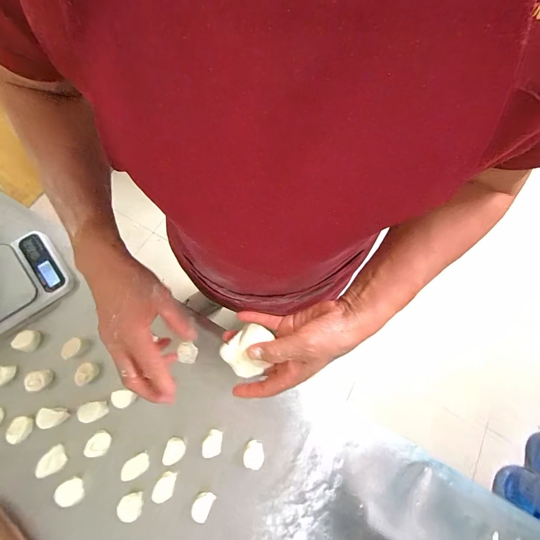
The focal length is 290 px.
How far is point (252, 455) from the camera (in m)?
0.489
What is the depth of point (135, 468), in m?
0.473
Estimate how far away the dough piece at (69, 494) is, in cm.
46.4
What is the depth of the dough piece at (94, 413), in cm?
51.3
